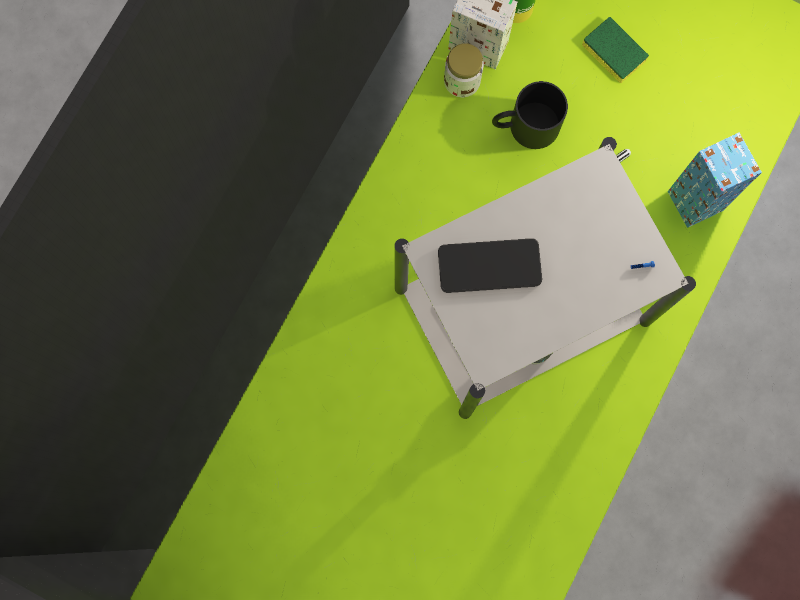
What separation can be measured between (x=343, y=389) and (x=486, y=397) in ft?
0.775

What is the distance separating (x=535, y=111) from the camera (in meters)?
2.042

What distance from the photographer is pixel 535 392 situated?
1950 millimetres

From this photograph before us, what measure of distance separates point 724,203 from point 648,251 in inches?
12.22

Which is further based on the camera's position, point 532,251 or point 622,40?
point 622,40

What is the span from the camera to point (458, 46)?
1.966 meters

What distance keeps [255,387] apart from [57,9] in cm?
147.2

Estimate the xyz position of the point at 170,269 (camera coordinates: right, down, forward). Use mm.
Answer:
(-414, -55, 2129)

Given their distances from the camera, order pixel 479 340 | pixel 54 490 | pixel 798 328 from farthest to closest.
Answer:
pixel 798 328, pixel 54 490, pixel 479 340

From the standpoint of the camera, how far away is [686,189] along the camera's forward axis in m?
1.929

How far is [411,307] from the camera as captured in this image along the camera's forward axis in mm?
1971

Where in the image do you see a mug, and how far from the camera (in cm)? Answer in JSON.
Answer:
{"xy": [537, 113], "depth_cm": 204.1}

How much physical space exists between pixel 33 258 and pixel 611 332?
941 millimetres

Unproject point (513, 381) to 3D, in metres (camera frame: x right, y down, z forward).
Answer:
(0.187, 0.135, 1.948)

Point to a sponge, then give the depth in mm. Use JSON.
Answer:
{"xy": [615, 50], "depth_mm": 2041}

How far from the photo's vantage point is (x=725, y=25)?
6.818ft

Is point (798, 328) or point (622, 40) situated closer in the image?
point (622, 40)

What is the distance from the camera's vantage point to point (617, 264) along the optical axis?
1.688 meters

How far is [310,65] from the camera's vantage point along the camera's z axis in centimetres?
235.1
